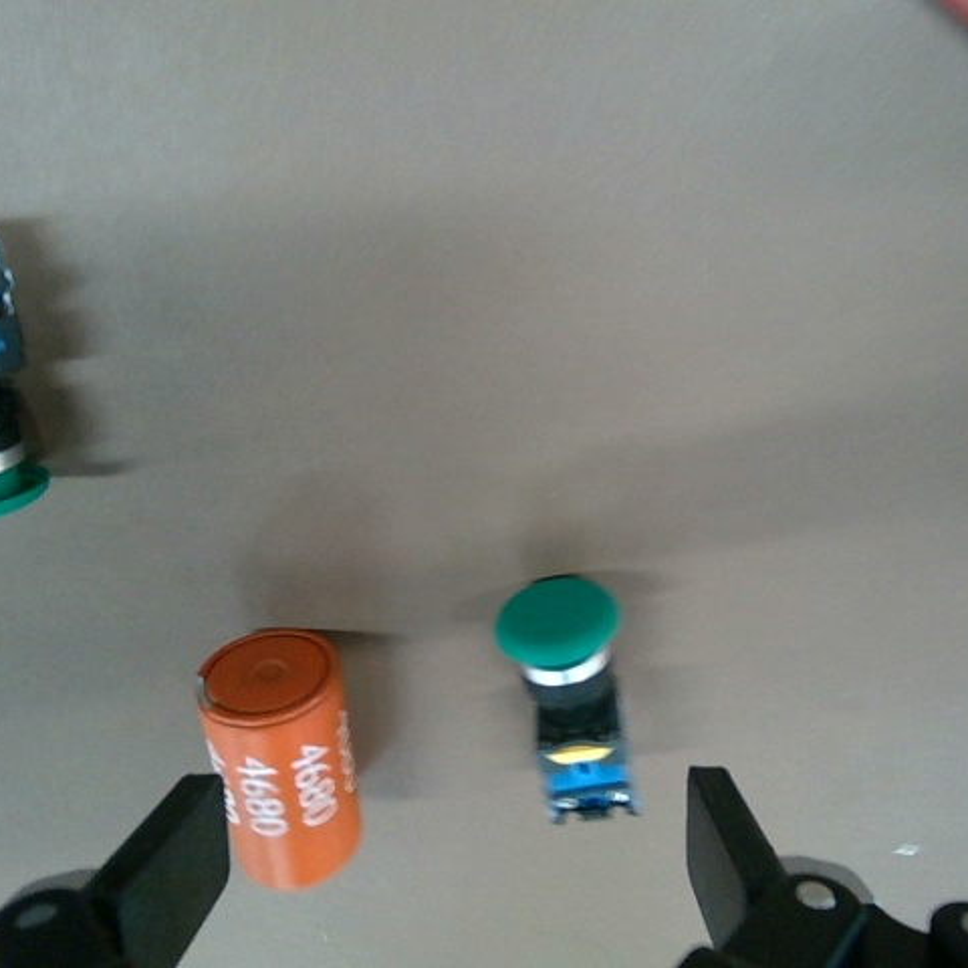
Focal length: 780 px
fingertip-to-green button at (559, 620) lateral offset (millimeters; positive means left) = -25
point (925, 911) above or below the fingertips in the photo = below
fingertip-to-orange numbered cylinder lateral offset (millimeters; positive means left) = +63
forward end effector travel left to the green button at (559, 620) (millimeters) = 74
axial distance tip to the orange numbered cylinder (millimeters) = 75
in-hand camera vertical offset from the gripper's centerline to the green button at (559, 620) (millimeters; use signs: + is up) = +17
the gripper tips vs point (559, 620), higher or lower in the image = lower
